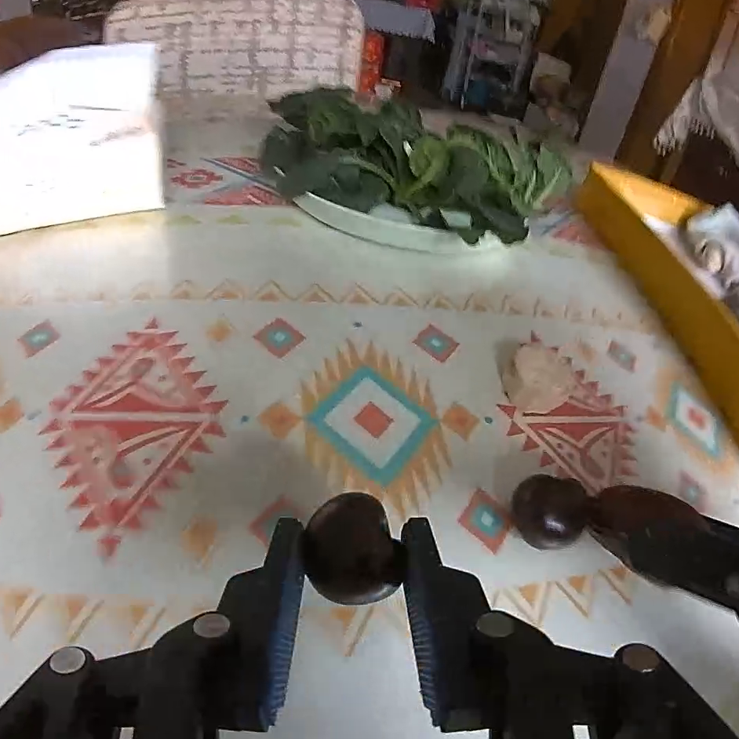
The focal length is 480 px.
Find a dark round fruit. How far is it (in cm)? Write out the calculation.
Location: (353, 559)
Edges: (325, 503), (374, 601)
Span in pixels = √((374 - 325)² + (601 - 503)²) = 110 px
Real span ≈ 2.8 cm
Depth = focal length · real span / span in pixels = 480 · 2.8 / 110 = 12.2 cm
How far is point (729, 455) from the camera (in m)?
0.204
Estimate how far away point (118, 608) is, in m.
0.123
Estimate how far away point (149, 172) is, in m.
0.234
